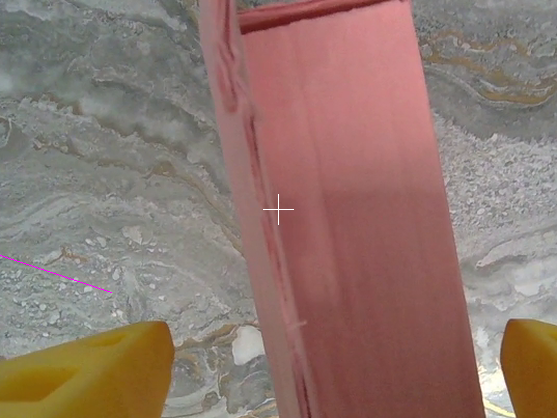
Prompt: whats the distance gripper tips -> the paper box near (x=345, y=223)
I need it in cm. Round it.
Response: 3 centimetres.

